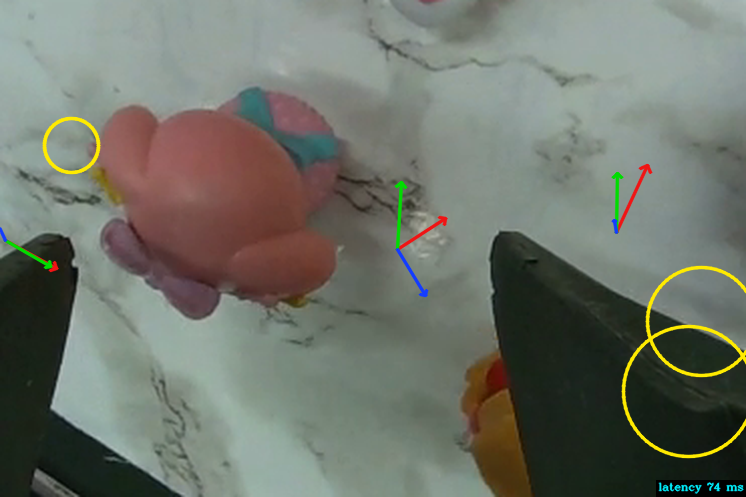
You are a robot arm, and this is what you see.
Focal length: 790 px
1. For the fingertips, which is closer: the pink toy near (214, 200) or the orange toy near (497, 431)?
the pink toy
